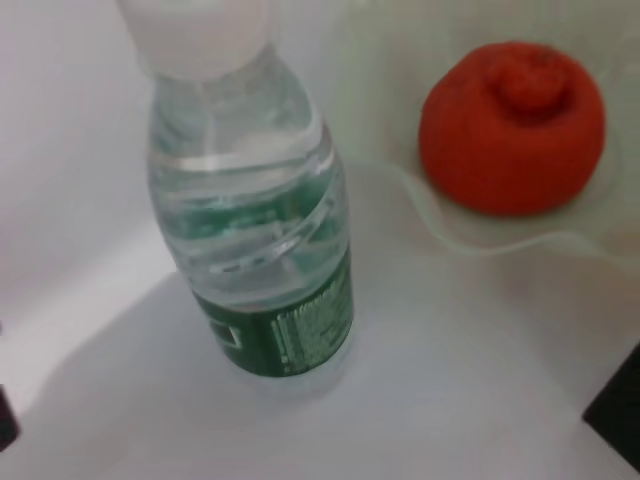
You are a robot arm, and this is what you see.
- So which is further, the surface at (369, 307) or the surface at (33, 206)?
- The surface at (33, 206).
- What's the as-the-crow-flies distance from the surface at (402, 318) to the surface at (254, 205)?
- Approximately 5.4 in.
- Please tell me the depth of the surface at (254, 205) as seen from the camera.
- Approximately 6.3 in.
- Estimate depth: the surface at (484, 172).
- Approximately 10.8 in.
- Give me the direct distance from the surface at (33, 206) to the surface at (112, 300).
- Approximately 3.2 in.
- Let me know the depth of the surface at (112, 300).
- Approximately 11.6 in.
